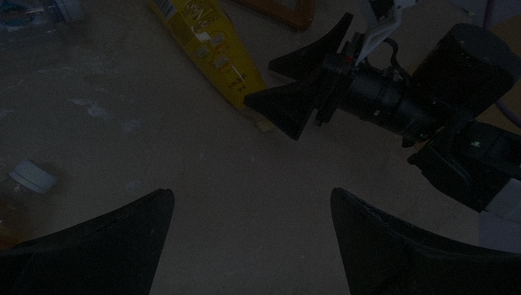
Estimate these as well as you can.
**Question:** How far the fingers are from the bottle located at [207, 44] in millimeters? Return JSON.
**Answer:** {"estimate_mm": 210}

